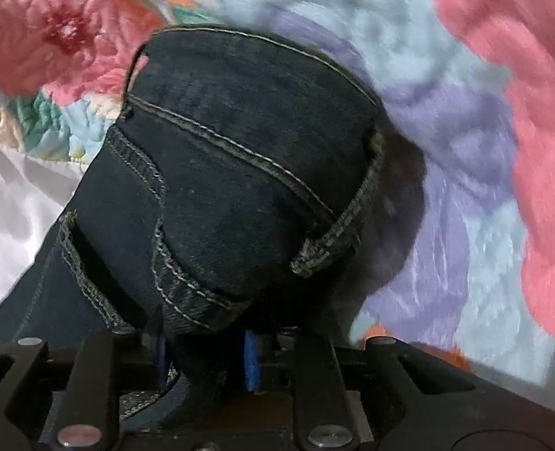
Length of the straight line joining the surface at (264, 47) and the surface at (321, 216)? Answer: 4.7 centimeters
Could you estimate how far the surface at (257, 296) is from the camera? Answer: 10.6 centimeters
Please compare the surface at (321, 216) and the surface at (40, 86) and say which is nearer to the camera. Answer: the surface at (321, 216)
